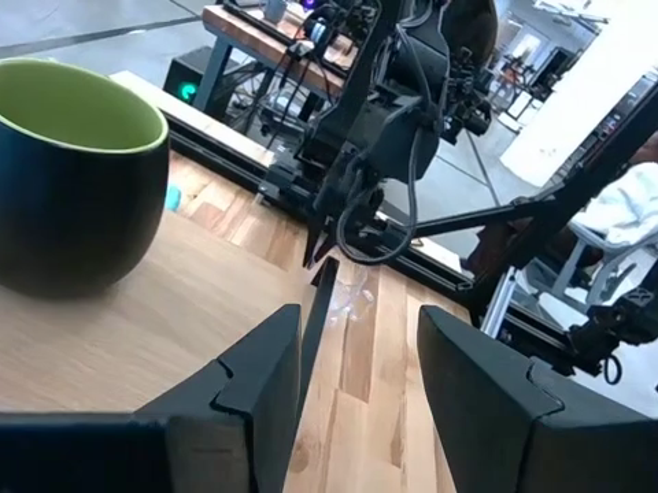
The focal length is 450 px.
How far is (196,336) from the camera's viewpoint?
28.0 cm

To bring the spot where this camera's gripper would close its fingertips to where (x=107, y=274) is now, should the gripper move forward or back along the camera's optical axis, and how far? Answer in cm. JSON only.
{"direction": "forward", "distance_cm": 13.4}

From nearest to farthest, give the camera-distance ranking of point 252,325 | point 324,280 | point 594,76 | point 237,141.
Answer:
point 252,325
point 324,280
point 237,141
point 594,76

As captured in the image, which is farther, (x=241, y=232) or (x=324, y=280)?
(x=241, y=232)

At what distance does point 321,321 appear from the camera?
0.299 metres

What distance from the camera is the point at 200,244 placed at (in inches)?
13.74

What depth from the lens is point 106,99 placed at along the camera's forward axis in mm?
249

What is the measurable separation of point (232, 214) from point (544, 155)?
4.981 meters

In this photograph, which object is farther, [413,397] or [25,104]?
[413,397]

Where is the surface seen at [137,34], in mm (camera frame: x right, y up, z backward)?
(-1537, 1701, -3546)

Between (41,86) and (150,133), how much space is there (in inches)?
2.34

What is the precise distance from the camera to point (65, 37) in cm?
292.1

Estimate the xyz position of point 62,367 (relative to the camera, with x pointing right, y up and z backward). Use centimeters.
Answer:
(-13.6, -6.2, -22.4)

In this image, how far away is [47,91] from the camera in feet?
0.774

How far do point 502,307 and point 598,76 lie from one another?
4787 mm

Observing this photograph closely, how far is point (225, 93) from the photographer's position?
2193 millimetres

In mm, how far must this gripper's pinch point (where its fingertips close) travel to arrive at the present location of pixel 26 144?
168

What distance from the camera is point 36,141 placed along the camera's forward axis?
184 mm

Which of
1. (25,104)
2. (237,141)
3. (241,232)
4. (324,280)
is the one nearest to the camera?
(25,104)

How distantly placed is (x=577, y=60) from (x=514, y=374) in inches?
218.23

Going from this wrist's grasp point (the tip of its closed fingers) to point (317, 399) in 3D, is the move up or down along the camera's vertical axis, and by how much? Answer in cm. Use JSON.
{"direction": "down", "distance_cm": 14.6}

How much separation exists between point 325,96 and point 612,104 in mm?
4071

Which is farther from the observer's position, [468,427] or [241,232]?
[241,232]

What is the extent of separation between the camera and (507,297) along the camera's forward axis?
0.742m

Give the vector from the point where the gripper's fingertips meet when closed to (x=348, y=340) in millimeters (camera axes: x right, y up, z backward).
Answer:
(16, -103, -470)

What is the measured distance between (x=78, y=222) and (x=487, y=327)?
67.2 cm

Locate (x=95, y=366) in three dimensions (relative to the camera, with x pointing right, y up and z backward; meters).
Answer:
(-0.124, -0.064, -0.233)
